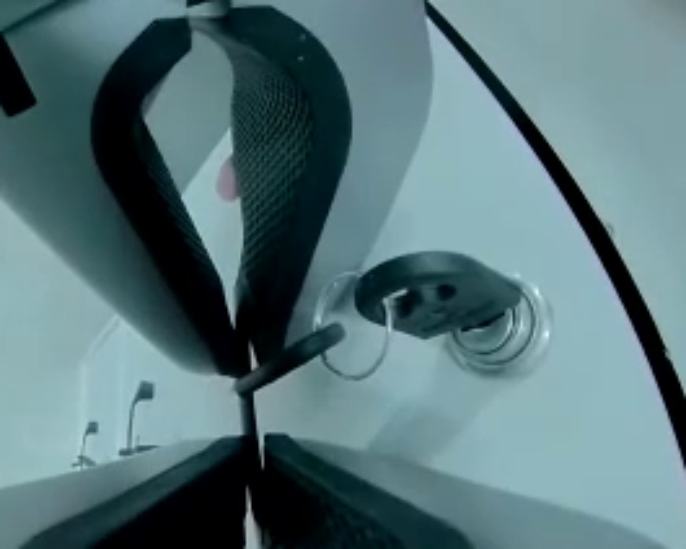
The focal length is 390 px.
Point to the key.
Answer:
[436, 283]

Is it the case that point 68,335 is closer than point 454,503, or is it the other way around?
point 454,503

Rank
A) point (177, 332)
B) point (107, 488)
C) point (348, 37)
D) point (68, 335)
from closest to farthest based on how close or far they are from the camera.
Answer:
point (107, 488), point (348, 37), point (177, 332), point (68, 335)

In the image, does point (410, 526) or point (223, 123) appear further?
point (223, 123)

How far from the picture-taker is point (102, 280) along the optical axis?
0.092 m

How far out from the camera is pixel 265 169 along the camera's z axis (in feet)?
0.362

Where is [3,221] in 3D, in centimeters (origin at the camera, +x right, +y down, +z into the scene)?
(-49.7, -7.5, 43.7)

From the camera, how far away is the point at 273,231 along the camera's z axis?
0.370ft

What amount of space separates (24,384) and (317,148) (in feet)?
1.934

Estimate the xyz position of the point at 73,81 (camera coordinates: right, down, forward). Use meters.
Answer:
(-0.053, -0.039, 0.061)

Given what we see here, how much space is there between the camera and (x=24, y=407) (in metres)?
0.428

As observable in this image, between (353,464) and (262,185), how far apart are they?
3.09 inches

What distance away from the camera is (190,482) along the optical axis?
0.064m

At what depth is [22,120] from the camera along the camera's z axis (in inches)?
2.33

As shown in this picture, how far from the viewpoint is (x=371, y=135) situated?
0.104 m

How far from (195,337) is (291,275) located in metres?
0.036

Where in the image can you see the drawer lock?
(506, 337)

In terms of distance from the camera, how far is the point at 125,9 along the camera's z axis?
5.8 cm

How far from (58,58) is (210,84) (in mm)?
475
